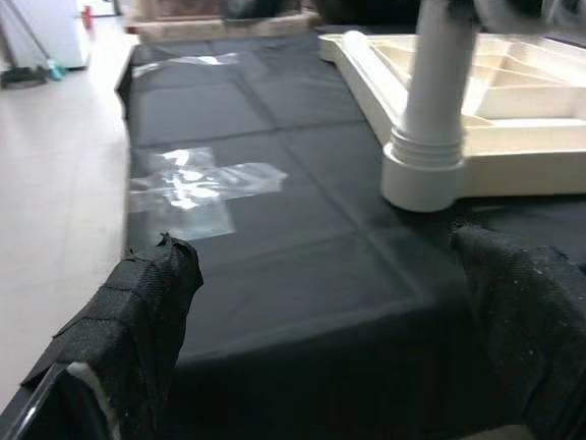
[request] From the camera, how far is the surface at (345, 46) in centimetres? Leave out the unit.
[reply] 57.8
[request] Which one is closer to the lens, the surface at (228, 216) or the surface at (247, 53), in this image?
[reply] surface at (228, 216)
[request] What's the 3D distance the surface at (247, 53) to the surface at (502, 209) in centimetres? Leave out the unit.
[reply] 56.0
